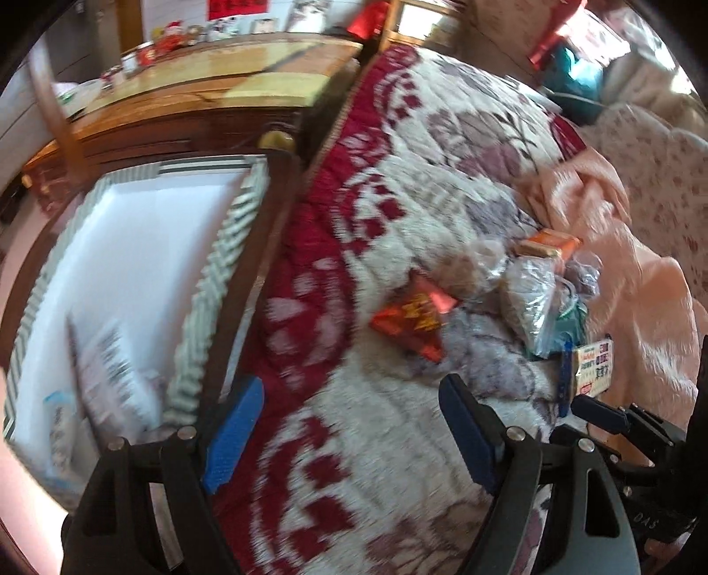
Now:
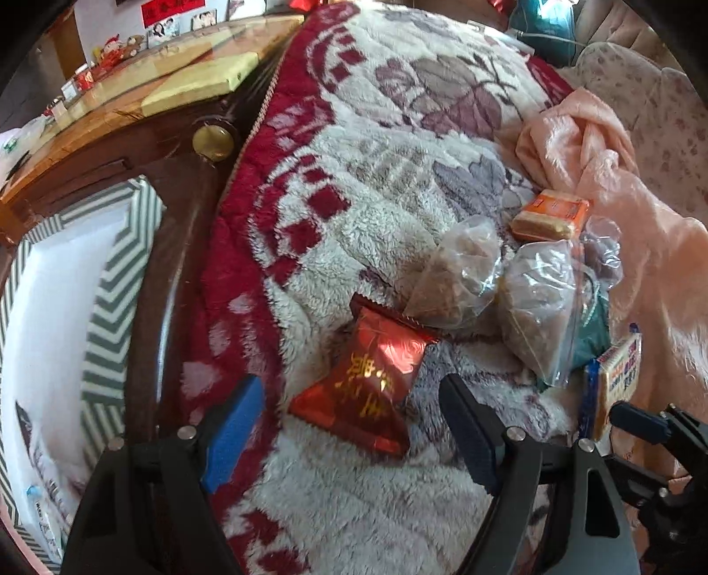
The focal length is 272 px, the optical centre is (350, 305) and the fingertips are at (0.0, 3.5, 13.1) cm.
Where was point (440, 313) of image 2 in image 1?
[463, 287]
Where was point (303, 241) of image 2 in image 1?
[372, 231]
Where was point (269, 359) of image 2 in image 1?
[345, 300]
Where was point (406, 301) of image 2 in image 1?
[440, 280]
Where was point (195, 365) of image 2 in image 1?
[282, 299]
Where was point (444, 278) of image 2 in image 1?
[466, 266]
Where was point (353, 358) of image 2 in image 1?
[415, 296]
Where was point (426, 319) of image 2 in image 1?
[454, 290]
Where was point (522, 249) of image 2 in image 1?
[520, 258]
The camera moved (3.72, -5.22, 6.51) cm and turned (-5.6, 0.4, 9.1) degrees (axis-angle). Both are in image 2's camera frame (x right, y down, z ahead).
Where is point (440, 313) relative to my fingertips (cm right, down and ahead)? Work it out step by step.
Match in image 1: (463, 287)
Lens distortion: small
Corrected for the turn = (463, 287) rotated by (5.6, -0.4, -9.1) degrees = (456, 242)
Disparity in y = 242 − 313 = -71 px
Pixels from centre = 242 − 305 = -63 px
Depth = (focal length × move down − pixels from centre × move ahead) ÷ disparity = (272 × (-5.22) − (-63) × 6.51) ÷ (-71) = (-1419.84 − (-410.13)) ÷ (-71) = -1009.71 ÷ (-71) = 14.2 cm
Right of the camera ≈ 4.9 cm
Down from the camera ≈ 0.5 cm
From the fingertips = (right, down, depth) − fingertips = (4.9, 0.5, 14.2) − (0.0, 3.5, 13.1) = (4.9, -3.0, 1.1) cm
Between the fingers? no
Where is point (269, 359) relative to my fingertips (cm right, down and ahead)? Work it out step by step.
Match in image 1: (345, 300)
Lens distortion: small
Corrected for the turn = (345, 300) rotated by (5.6, -0.4, -9.1) degrees = (340, 274)
Disparity in y = 274 − 359 = -85 px
Pixels from centre = 274 − 305 = -31 px
Depth = (focal length × move down − pixels from centre × move ahead) ÷ disparity = (272 × (-5.22) − (-31) × 6.51) ÷ (-85) = (-1419.84 − (-201.81)) ÷ (-85) = -1218.03 ÷ (-85) = 14.3 cm
Right of the camera ≈ -4.5 cm
Down from the camera ≈ 3.0 cm
From the fingertips = (right, down, depth) − fingertips = (-4.5, 3.0, 14.3) − (0.0, 3.5, 13.1) = (-4.5, -0.5, 1.2) cm
Between the fingers? maybe
